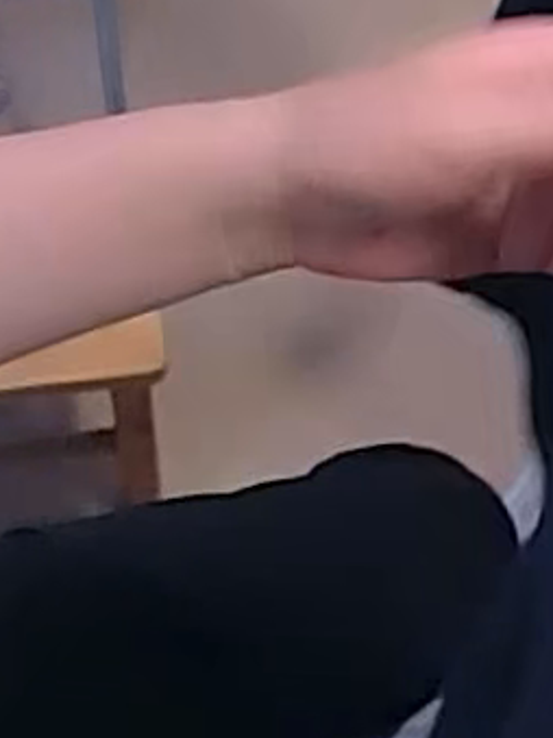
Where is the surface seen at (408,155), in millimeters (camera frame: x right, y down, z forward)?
(34, -55, 347)

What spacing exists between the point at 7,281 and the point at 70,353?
55.4 centimetres

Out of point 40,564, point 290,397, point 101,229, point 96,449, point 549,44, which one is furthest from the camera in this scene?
point 290,397

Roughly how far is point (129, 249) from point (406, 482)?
372mm

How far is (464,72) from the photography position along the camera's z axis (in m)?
0.355

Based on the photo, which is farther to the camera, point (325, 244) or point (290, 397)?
point (290, 397)

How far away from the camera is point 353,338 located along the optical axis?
1396mm

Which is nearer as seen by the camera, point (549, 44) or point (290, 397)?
point (549, 44)

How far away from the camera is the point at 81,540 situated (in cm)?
68.6

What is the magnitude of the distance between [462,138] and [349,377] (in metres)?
1.072

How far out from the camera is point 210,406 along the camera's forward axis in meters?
1.435

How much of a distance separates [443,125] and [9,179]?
140 millimetres

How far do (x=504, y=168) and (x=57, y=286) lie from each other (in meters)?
0.146

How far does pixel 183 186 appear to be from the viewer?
14.95 inches

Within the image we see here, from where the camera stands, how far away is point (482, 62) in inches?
14.01

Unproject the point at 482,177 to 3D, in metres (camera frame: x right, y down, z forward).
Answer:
(0.053, -0.049, 0.346)

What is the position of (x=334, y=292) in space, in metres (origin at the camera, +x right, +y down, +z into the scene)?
(0.058, -0.079, 1.374)

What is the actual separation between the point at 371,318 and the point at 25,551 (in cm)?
76.0

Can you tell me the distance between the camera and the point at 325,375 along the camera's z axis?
141.4 cm

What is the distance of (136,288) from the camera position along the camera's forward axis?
409mm

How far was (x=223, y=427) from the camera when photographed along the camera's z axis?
1439 mm

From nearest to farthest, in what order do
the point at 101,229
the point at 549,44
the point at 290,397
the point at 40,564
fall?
the point at 549,44, the point at 101,229, the point at 40,564, the point at 290,397

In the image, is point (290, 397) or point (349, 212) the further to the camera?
point (290, 397)
